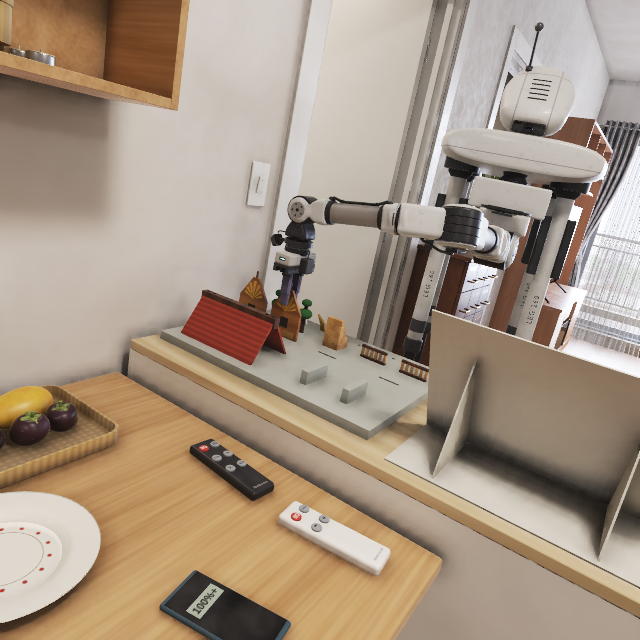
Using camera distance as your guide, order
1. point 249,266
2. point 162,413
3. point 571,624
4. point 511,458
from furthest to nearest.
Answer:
point 249,266
point 162,413
point 511,458
point 571,624

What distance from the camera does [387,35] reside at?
2.211 m

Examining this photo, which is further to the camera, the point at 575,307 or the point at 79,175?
the point at 575,307

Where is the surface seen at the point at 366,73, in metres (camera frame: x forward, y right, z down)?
(2.289, 0.206, -1.094)

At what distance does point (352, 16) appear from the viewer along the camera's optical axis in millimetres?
2294

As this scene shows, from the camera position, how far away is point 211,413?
1051mm

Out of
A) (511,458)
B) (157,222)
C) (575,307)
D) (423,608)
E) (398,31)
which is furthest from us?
(575,307)

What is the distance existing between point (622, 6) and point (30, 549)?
4.508 metres

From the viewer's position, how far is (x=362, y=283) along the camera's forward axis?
7.989 ft

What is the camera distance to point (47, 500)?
71.7 centimetres

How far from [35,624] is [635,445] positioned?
32.05 inches

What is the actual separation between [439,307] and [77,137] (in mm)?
1812

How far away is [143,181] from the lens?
109.5 centimetres

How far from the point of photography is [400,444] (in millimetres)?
939

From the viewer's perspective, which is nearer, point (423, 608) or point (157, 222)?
point (423, 608)

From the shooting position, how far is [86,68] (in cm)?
91.1

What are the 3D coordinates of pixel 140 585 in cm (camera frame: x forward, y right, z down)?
(63.6, -22.1, 32.7)

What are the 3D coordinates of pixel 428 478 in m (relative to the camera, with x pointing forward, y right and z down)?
(0.842, 0.177, 0.259)

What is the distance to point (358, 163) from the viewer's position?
236.8cm

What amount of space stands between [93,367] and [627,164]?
5709 millimetres

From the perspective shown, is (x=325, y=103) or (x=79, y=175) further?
(x=325, y=103)

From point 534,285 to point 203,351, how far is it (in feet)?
3.185

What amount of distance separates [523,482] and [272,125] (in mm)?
1045
